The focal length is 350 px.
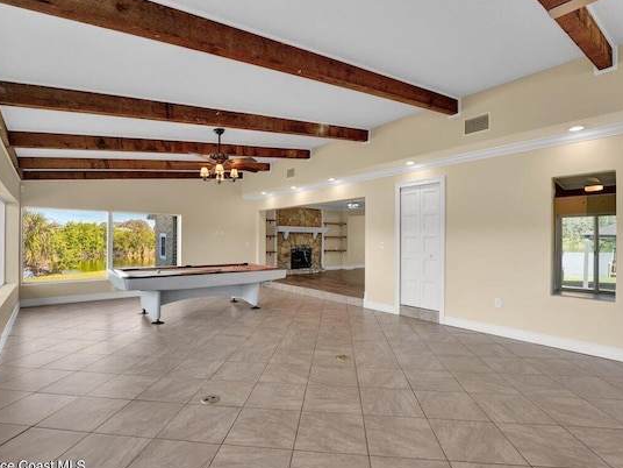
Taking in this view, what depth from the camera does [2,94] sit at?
10.8 feet

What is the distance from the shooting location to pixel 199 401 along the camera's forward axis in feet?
9.12

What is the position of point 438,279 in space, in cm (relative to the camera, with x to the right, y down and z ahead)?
(192, 70, 541)

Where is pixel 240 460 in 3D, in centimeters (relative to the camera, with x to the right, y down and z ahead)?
(-42, 133, 205)

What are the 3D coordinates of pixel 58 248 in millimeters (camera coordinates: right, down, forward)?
(-5098, 294, 6948)

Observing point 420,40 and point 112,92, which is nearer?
point 420,40

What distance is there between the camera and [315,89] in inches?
157

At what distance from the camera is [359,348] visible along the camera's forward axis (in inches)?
164

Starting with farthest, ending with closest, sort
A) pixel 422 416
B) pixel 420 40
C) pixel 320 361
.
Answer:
pixel 320 361 → pixel 420 40 → pixel 422 416

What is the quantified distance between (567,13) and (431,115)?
2405mm

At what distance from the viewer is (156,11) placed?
7.98ft

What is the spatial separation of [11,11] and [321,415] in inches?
141

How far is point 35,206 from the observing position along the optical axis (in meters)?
6.64

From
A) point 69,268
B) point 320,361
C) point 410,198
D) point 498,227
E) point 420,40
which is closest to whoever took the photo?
point 420,40

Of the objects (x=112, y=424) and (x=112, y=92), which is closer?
(x=112, y=424)

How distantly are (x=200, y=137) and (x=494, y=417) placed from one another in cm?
522

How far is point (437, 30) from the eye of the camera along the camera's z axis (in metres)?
2.93

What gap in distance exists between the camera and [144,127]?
194 inches

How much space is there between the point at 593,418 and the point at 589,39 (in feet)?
9.51

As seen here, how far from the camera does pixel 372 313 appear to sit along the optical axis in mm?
6066

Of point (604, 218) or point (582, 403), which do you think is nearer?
point (582, 403)

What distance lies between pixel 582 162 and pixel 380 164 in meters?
2.53

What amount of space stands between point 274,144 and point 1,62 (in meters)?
4.06
